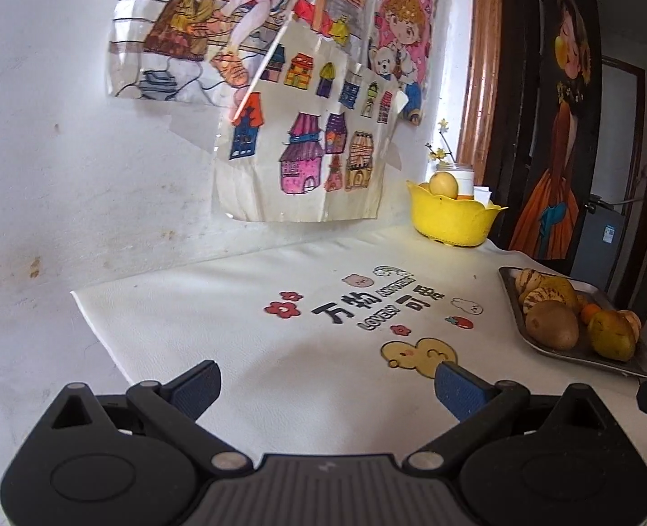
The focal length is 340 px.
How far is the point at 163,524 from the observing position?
0.117ft

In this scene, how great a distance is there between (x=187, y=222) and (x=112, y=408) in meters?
0.284

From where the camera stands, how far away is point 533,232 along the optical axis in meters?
1.014

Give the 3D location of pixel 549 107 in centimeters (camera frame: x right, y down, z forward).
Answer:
(75.3, -53.7, 85.2)

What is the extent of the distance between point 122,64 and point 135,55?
0.052 feet

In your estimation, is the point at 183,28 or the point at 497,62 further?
the point at 497,62

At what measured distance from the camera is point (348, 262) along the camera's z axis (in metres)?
0.442

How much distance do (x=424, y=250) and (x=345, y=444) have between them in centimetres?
45.6

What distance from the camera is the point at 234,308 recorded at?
27.8cm

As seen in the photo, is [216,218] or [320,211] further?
[320,211]

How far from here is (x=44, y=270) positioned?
22.0 centimetres

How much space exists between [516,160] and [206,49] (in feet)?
2.938

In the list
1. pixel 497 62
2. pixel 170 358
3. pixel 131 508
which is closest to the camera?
pixel 131 508

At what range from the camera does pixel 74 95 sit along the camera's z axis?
7.73 inches

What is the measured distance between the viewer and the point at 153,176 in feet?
0.945

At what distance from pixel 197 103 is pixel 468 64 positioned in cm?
66.6

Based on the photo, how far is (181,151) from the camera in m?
0.303

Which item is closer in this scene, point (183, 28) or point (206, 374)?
point (206, 374)

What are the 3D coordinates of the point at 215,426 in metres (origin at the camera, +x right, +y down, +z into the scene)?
(-0.057, 0.085, 0.154)

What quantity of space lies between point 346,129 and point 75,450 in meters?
0.509

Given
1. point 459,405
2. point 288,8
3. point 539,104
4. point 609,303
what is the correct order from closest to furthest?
point 459,405, point 288,8, point 609,303, point 539,104

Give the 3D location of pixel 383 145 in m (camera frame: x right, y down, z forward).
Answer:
(0.110, -0.215, 0.583)

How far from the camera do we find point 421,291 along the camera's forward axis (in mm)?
381
